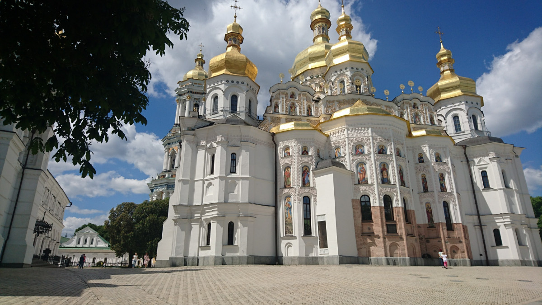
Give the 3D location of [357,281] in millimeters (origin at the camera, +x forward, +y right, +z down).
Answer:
(10820, 2729, 4076)

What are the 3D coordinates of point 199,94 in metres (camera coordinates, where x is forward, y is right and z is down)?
(50.97, -10.64, -8.59)

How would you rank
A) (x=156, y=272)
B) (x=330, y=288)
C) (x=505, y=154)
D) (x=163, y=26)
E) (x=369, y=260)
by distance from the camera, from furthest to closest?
(x=505, y=154)
(x=369, y=260)
(x=156, y=272)
(x=330, y=288)
(x=163, y=26)

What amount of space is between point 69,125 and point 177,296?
443 centimetres

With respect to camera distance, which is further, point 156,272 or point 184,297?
point 156,272

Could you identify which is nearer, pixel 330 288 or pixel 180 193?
pixel 330 288

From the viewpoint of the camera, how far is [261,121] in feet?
98.2

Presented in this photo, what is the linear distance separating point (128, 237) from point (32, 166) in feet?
56.8

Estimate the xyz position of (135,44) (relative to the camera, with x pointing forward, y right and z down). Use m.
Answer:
(5.88, -2.33, -1.85)

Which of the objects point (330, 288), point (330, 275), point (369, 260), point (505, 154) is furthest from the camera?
point (505, 154)

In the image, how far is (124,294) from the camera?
8156 millimetres

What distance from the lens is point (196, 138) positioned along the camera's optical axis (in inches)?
997

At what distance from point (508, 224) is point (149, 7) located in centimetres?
3103

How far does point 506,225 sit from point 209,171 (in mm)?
23782

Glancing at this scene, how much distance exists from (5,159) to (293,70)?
104 feet

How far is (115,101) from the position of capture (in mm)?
6500

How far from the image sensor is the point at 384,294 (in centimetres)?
845

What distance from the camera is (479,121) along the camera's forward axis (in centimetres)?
3466

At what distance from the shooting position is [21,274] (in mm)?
12742

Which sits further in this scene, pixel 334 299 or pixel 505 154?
pixel 505 154

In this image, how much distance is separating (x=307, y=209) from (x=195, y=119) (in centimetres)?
1077

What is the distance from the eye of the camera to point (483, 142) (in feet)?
97.5

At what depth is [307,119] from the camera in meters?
29.7
